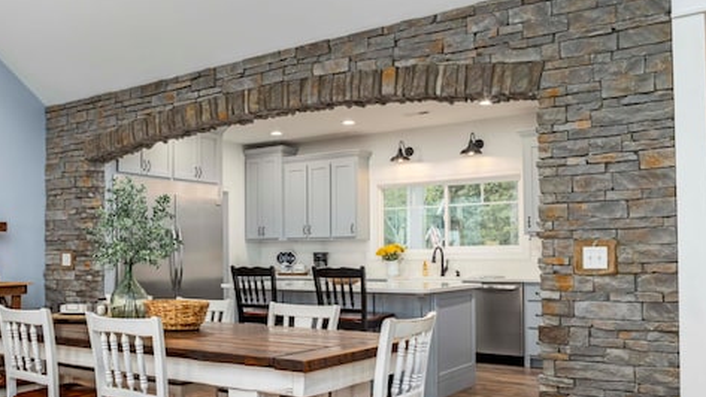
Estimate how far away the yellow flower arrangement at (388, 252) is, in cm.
716.0
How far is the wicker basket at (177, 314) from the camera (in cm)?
320.1
